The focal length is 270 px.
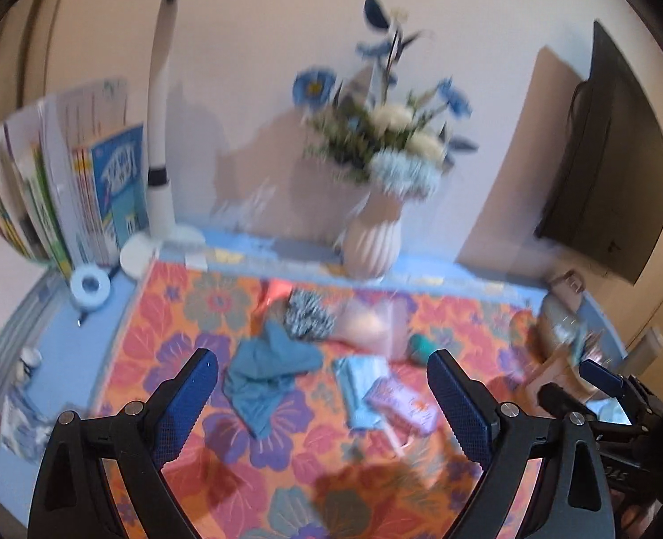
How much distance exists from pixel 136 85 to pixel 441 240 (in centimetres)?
66.1

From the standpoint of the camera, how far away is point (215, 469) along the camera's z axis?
18.1cm

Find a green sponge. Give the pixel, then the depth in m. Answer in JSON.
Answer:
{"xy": [423, 347], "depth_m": 0.308}

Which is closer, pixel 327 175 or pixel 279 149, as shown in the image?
pixel 279 149

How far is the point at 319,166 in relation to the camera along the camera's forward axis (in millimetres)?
434

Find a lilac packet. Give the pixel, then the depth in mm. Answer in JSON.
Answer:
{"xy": [407, 407], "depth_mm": 254}

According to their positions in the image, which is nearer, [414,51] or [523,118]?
[414,51]

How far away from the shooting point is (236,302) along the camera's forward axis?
1.135 feet

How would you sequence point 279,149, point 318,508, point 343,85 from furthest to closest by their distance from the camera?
point 279,149 → point 343,85 → point 318,508

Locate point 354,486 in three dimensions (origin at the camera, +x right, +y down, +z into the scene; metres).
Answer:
(0.024, 0.204, 0.198)

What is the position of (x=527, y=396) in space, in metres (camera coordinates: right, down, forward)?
(0.276, 0.173, 0.276)

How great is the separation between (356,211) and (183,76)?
15.33 inches

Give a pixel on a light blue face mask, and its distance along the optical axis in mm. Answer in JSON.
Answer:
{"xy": [359, 387], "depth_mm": 275}

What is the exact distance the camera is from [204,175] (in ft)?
1.368

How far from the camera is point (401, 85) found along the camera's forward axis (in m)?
0.345

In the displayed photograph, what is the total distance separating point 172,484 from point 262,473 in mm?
87

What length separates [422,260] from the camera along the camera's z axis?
559 mm

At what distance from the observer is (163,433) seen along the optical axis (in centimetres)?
5.8

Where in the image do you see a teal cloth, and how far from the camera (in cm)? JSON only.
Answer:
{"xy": [265, 374], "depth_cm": 25.7}

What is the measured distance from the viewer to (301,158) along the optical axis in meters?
0.422

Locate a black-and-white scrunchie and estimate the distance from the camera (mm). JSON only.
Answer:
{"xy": [307, 318], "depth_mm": 302}

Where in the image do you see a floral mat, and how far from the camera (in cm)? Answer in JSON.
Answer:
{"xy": [181, 334], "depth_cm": 28.6}

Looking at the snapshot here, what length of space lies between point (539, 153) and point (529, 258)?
294 mm
